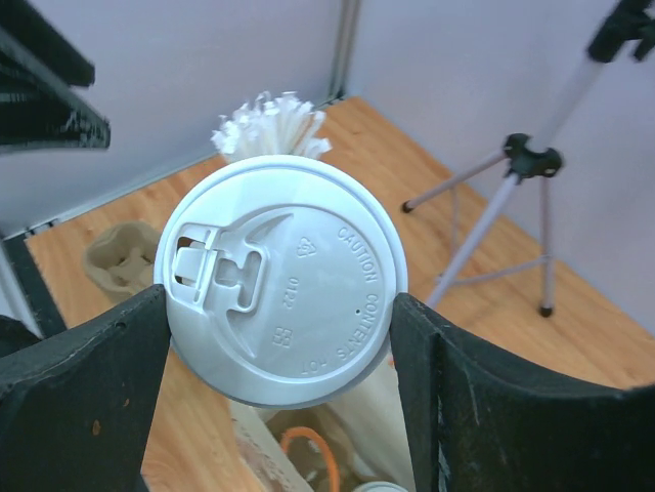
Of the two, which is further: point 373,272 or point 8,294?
point 8,294

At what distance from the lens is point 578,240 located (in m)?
0.73

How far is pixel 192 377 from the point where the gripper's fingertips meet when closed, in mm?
478

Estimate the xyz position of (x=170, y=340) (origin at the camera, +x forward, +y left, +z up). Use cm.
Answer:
(14.2, 5.2, -3.1)

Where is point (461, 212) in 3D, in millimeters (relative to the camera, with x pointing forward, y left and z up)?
(807, -239, 60)

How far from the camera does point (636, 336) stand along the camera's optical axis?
2.305ft

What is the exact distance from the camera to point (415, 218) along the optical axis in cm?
78.4

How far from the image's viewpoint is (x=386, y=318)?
148 millimetres

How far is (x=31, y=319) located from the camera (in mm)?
580

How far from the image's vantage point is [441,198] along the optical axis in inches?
32.35

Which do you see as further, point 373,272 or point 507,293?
point 507,293

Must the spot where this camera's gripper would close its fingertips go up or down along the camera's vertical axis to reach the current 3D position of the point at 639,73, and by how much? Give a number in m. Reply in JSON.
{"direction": "up", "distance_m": 0.231}

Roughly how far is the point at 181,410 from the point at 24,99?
463mm

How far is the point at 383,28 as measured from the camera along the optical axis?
836 mm

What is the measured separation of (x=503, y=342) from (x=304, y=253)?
1.966 feet

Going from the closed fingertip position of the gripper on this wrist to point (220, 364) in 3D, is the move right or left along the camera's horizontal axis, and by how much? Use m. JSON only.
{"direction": "left", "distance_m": 0.019}

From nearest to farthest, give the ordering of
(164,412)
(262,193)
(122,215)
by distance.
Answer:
1. (262,193)
2. (164,412)
3. (122,215)

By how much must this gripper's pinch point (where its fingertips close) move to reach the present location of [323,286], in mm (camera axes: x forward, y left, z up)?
(-2, -15, 4)

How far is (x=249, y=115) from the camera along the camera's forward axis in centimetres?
54.8

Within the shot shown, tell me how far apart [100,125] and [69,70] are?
92mm

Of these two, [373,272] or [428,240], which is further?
[428,240]

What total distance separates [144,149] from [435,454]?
0.80 meters

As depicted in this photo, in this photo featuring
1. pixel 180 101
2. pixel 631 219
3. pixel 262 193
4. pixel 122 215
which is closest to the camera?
pixel 262 193

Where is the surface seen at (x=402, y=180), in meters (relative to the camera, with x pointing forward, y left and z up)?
(0.835, -0.140, 0.122)

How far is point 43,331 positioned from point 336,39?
0.75 metres

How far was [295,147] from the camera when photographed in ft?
1.99

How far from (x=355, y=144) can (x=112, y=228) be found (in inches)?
19.21
